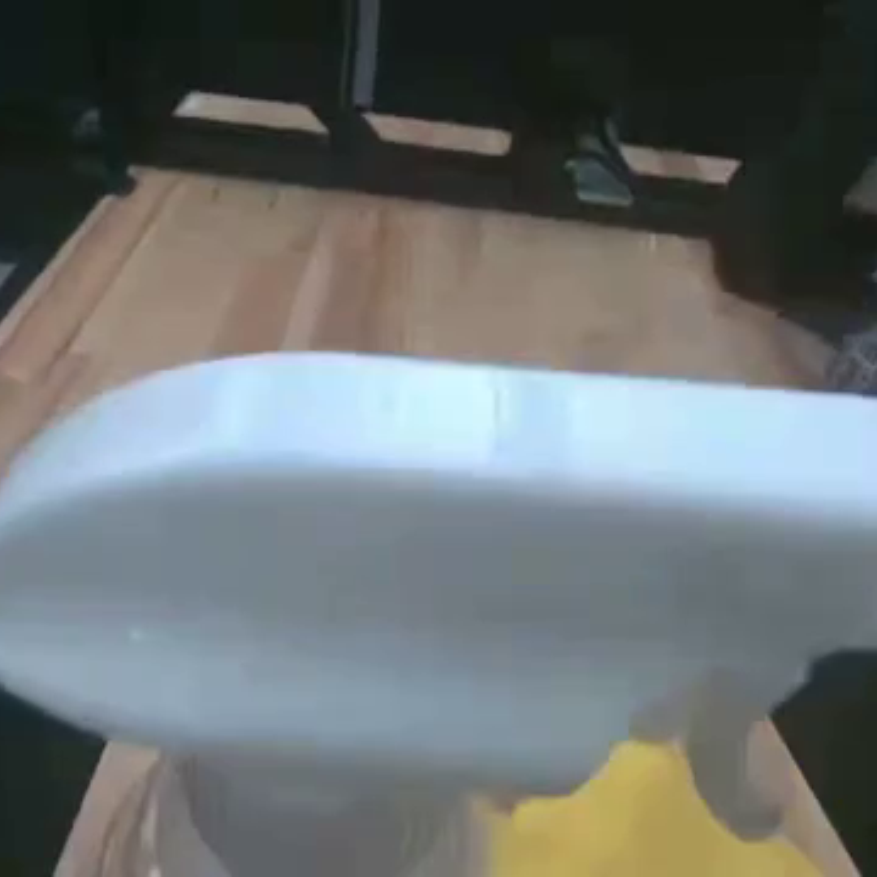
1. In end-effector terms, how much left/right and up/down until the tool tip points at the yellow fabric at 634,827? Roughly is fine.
3 inches to the right, 7 inches down.
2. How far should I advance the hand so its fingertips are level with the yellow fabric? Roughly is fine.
5 inches.
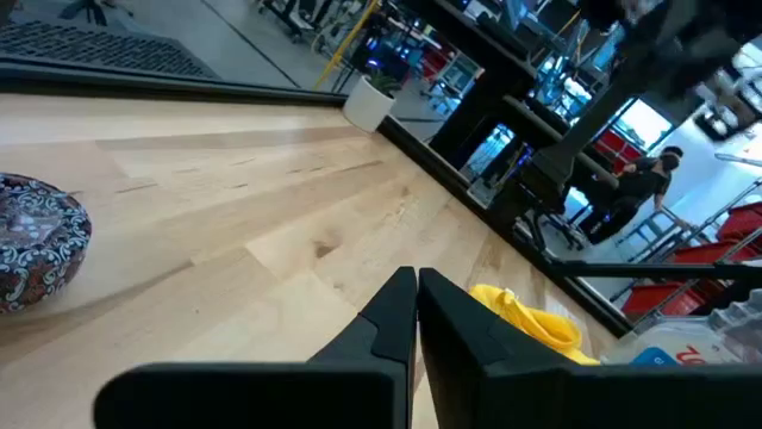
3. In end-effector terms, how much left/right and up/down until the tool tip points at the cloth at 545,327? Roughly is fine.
7 inches to the right, 8 inches down.
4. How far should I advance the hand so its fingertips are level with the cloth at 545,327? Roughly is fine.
10 inches.
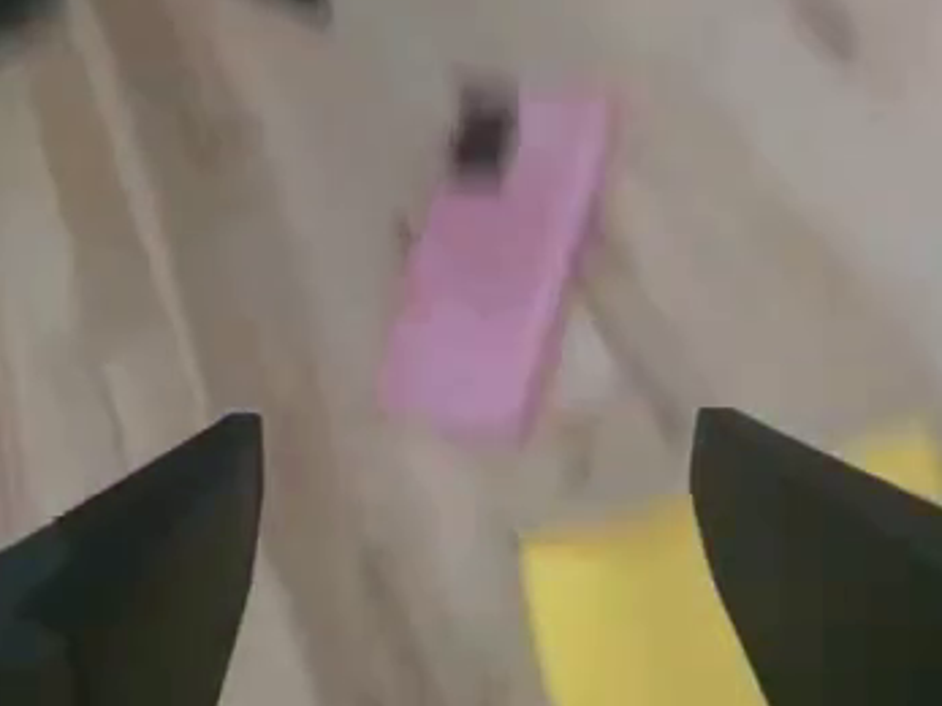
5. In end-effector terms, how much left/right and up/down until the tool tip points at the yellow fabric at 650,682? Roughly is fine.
3 inches to the right, 6 inches down.
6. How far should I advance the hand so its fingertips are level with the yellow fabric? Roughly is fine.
4 inches.
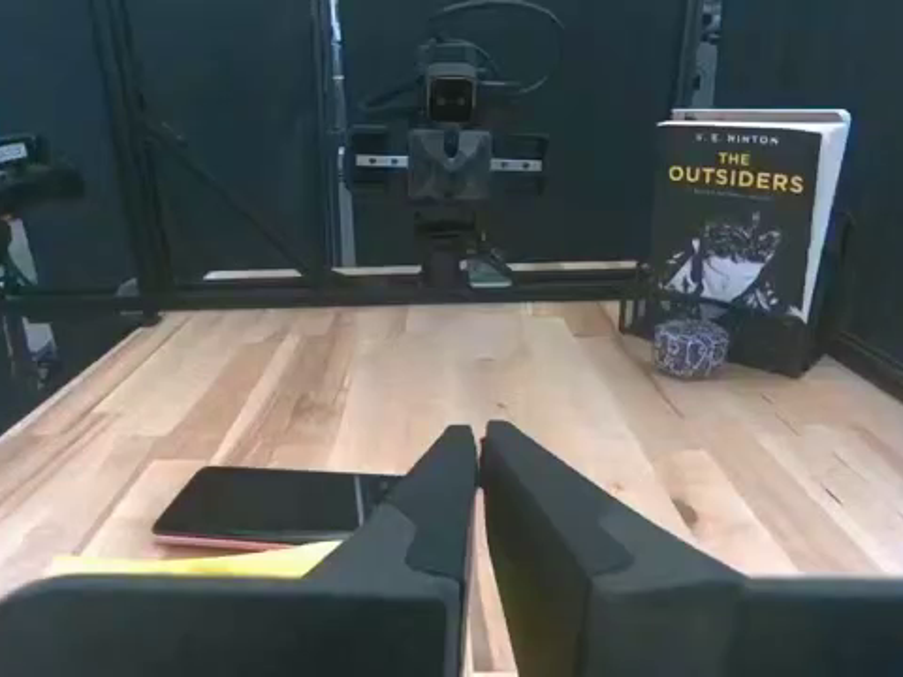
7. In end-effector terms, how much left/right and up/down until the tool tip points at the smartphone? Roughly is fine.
4 inches to the left, 7 inches down.
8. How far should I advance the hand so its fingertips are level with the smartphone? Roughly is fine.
8 inches.
